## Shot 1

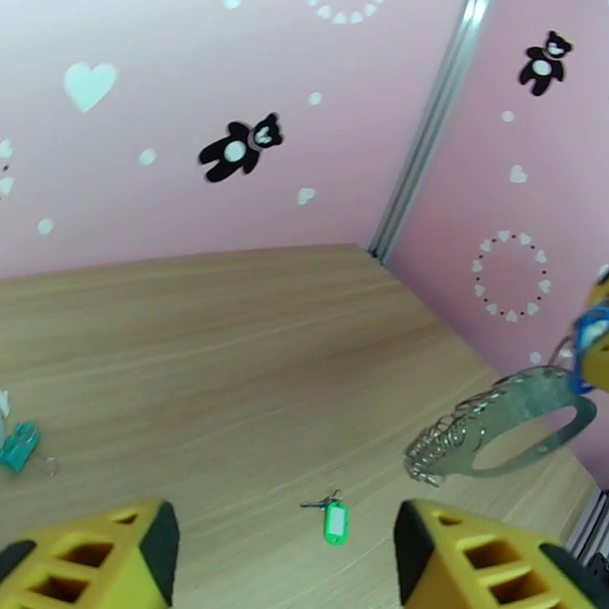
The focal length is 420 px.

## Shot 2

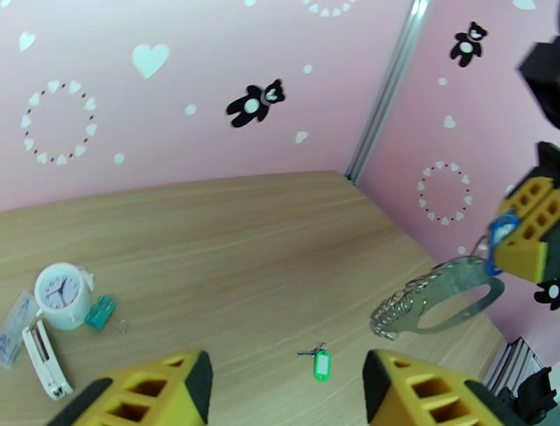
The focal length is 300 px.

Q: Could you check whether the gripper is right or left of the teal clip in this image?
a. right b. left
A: a.
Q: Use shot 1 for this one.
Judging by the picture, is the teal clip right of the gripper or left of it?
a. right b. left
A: b.
